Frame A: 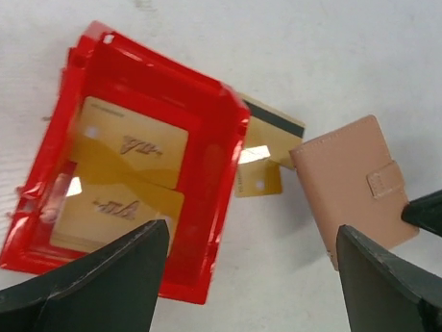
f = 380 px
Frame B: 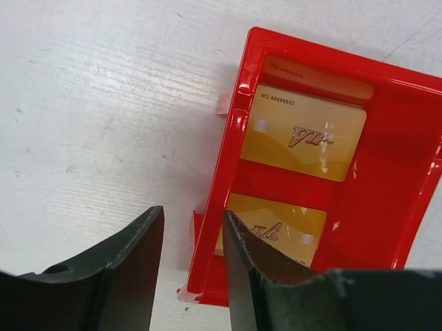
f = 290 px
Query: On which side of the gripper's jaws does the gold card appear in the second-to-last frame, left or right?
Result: left
